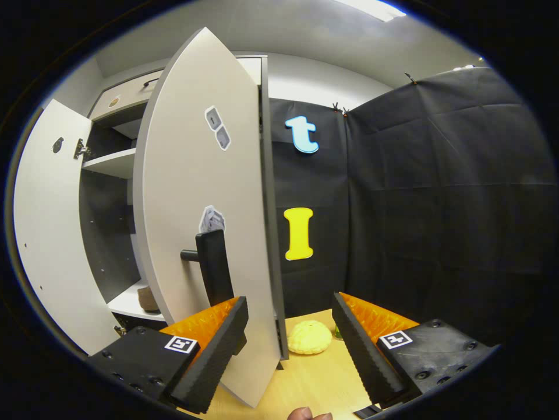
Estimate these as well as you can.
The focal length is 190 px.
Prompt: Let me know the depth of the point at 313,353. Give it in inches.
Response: 18.8 inches

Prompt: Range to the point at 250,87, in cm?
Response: 31.2 centimetres

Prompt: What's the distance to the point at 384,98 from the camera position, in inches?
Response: 29.3 inches

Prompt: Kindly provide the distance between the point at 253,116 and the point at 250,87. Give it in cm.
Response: 8.9 centimetres

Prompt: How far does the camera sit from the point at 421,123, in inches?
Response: 22.8 inches

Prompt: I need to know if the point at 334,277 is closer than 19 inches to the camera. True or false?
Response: false

